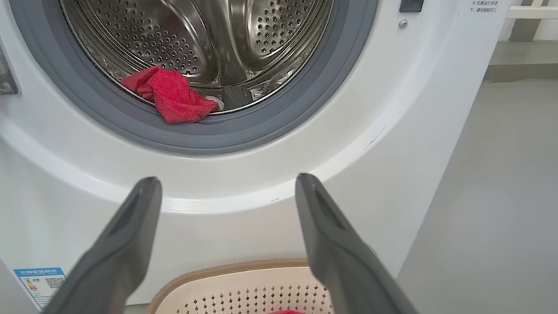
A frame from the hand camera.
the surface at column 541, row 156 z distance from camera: 40.6 inches
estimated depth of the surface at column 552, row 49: 53.1 inches
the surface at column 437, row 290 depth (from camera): 24.7 inches
